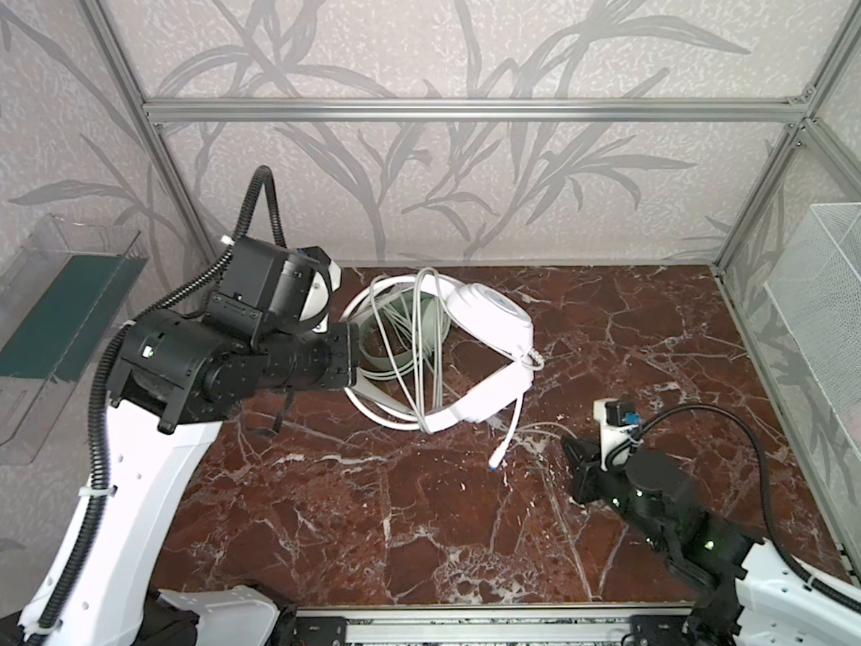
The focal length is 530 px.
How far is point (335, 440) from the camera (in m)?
0.959
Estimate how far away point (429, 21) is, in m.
0.870
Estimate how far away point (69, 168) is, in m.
0.807
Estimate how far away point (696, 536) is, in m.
0.614
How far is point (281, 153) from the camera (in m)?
1.052
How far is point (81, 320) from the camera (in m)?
0.656
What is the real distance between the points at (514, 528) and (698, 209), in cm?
79.3
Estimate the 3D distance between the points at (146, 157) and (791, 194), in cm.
124.9
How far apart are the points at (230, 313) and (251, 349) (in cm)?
3.5
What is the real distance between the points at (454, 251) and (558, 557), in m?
0.691
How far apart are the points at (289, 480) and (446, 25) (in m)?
0.805
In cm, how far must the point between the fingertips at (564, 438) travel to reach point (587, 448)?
7.4
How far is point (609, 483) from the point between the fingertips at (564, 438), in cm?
12.2
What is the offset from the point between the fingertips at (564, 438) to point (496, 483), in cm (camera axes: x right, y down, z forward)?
-9.4, 10.0, 9.7
